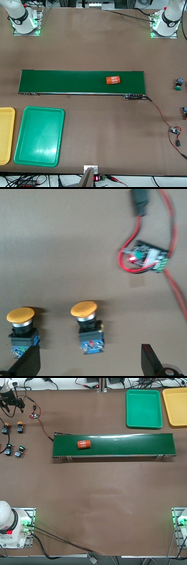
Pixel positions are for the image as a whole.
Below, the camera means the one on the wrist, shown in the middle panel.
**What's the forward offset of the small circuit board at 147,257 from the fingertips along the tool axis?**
0.089 meters

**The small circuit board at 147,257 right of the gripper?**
yes

